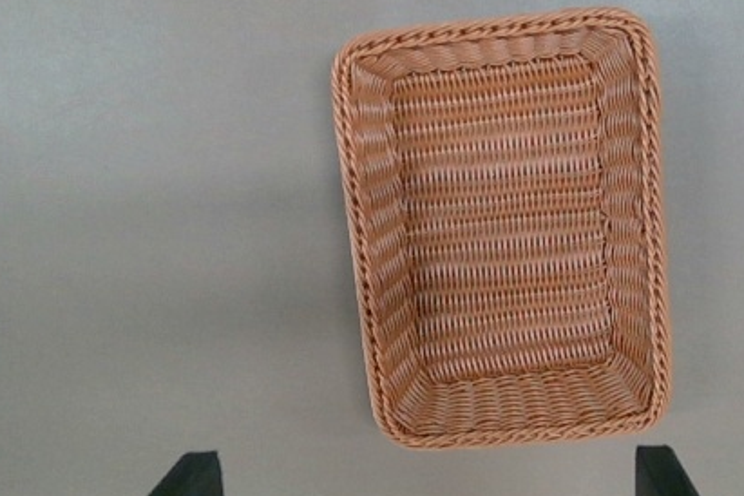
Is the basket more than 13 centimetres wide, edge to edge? Yes
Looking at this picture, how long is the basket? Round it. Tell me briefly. I'd put the basket at 34 centimetres.
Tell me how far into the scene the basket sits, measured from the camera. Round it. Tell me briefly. Estimated at 59 centimetres.
